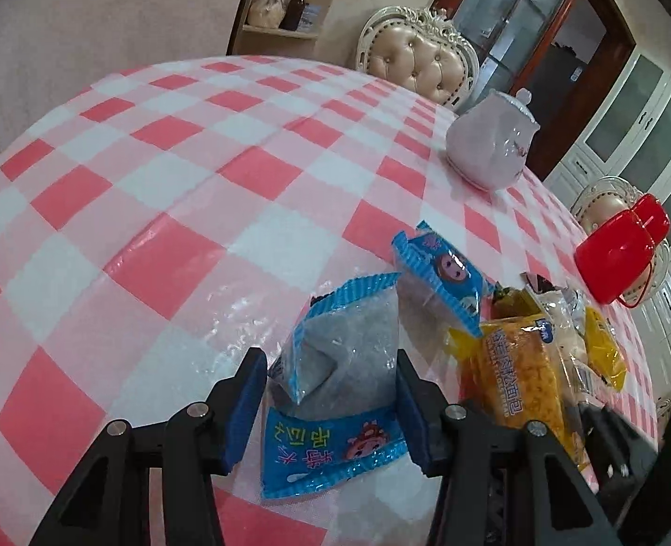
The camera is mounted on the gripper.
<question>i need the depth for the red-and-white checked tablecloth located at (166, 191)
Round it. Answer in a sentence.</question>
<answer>It's roughly 17 cm from the lens.</answer>
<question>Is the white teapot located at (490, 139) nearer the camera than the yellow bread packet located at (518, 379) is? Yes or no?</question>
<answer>no</answer>
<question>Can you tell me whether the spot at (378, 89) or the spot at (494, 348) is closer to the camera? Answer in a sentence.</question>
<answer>I'd say the spot at (494, 348).</answer>
